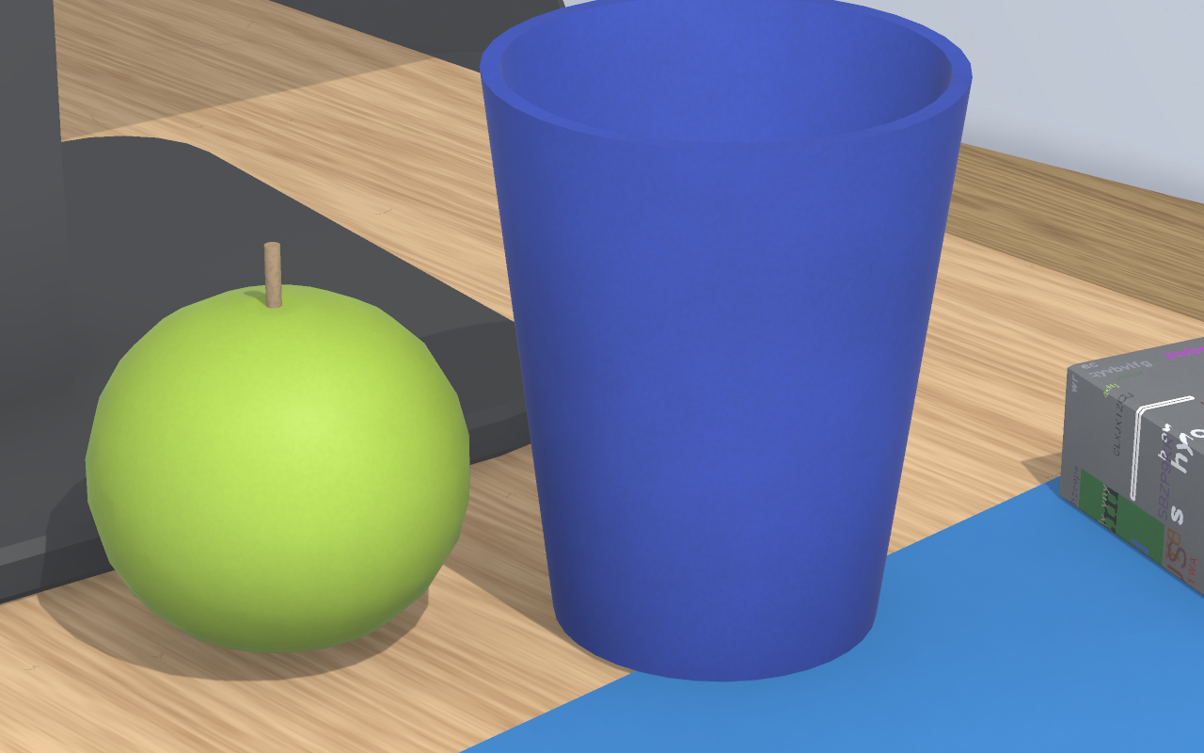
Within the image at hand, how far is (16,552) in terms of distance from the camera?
0.595 meters

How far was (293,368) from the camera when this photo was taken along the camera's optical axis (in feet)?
1.822

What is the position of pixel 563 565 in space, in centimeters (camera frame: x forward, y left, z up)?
(57.9, 0.6, -3.0)

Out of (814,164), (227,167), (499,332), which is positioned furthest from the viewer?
(227,167)

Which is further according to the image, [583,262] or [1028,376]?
[1028,376]

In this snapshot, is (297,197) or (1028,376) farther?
(297,197)

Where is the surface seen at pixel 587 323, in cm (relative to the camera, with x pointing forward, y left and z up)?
(54.8, 0.2, 0.8)

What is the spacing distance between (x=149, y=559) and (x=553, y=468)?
6.4 cm

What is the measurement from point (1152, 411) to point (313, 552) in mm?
147

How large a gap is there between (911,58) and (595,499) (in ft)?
0.283

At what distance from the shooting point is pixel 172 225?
0.727 meters

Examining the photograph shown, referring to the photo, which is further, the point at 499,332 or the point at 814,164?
the point at 499,332

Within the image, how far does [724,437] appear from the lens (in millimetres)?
550

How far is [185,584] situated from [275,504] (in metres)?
0.021

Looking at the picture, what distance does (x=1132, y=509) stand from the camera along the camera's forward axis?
2.013 feet

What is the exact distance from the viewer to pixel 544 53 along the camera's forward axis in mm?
579

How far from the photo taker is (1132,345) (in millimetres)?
699

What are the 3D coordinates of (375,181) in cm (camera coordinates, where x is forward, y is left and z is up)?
(77.9, 4.8, 4.2)

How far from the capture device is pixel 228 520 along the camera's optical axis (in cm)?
55.1

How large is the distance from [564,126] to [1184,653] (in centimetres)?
13.6

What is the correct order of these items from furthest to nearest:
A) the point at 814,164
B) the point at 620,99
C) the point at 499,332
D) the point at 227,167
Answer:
the point at 227,167
the point at 499,332
the point at 620,99
the point at 814,164

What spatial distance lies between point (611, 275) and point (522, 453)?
117 mm

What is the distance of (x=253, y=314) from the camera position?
0.565 meters
